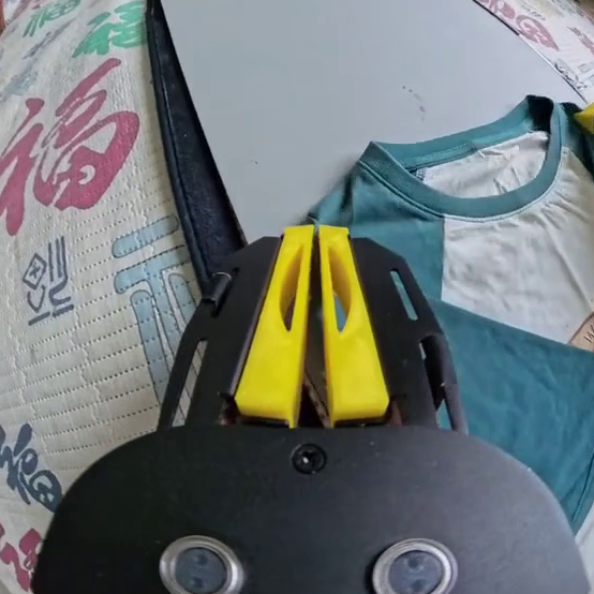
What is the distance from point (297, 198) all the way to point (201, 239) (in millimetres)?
118

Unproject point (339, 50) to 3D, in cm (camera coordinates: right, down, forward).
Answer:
(6.5, -38.8, 37.2)

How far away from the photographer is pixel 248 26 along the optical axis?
0.389m

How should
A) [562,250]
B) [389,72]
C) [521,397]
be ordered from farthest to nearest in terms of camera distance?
[389,72], [562,250], [521,397]

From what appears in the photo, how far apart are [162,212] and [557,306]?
50.7cm

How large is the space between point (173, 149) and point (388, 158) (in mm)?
277

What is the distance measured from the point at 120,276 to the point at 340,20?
56.1 cm

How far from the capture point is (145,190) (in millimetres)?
354

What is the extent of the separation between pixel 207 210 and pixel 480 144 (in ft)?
1.221

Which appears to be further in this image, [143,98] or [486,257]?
[143,98]

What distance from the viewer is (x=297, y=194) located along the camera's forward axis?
1.063ft

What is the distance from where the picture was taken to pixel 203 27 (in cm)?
39.2

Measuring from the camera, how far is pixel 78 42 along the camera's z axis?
0.430m

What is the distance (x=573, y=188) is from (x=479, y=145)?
18.3 centimetres

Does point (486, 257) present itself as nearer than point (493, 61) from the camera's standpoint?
Yes

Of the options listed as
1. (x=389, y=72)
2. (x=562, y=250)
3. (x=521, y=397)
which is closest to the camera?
(x=521, y=397)

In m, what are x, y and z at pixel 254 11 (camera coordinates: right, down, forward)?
(-0.094, -0.533, 0.401)

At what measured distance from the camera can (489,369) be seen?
272mm

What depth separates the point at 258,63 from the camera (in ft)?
1.205

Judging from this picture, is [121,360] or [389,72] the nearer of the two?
[121,360]

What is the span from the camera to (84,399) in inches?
11.87

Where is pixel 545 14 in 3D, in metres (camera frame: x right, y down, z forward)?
(0.876, -0.915, 0.493)

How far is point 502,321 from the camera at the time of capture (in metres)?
0.293
